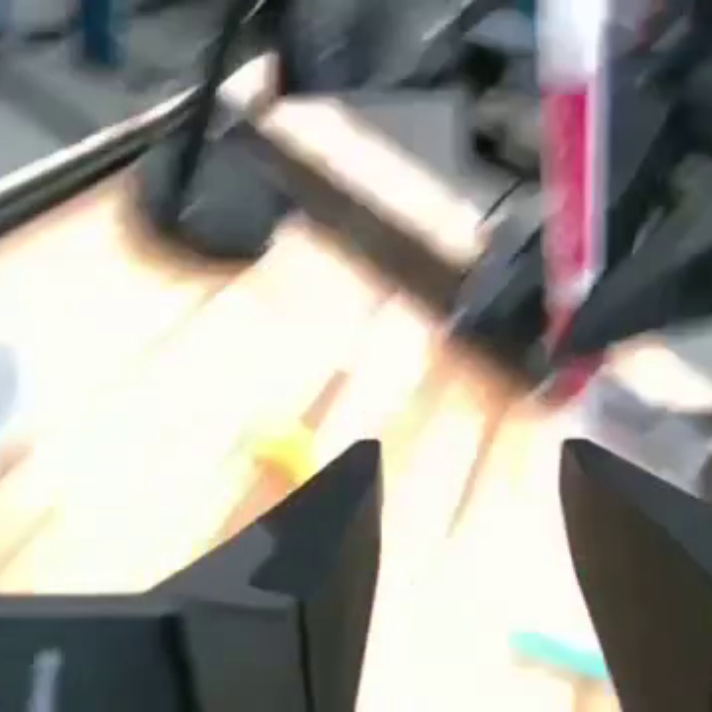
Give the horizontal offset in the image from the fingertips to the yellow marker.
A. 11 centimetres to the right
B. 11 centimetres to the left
B

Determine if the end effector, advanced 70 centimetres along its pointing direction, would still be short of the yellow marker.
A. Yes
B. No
B

